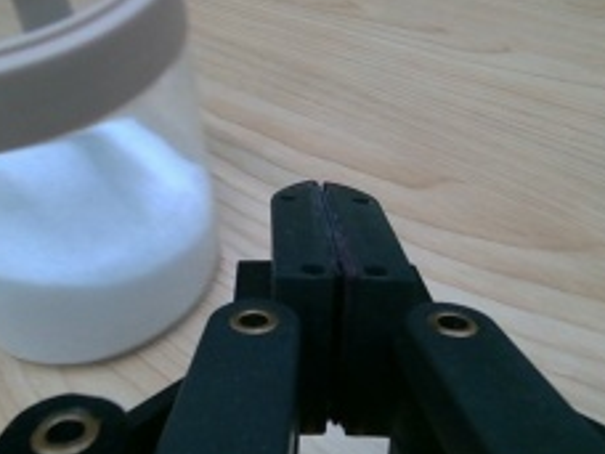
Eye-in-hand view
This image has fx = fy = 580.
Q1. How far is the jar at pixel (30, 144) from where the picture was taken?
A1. 10.2 centimetres

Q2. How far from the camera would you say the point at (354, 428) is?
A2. 8.4 centimetres

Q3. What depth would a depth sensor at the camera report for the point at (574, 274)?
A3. 17.9 centimetres

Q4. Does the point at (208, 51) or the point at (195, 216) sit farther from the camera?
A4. the point at (208, 51)

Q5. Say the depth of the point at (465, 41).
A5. 27.2 centimetres

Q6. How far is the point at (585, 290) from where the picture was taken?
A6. 17.5 centimetres

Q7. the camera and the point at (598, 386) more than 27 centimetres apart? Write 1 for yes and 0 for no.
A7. 0

